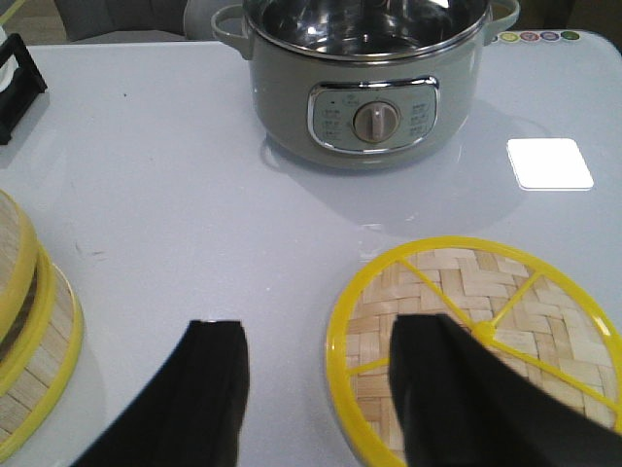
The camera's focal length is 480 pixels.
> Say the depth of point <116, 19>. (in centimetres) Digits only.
135.7
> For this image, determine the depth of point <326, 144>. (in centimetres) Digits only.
45.9
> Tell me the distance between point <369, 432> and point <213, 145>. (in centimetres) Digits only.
36.4
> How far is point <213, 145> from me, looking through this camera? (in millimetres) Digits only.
559
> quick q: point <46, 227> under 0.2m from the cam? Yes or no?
no
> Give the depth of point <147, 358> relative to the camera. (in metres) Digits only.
0.385
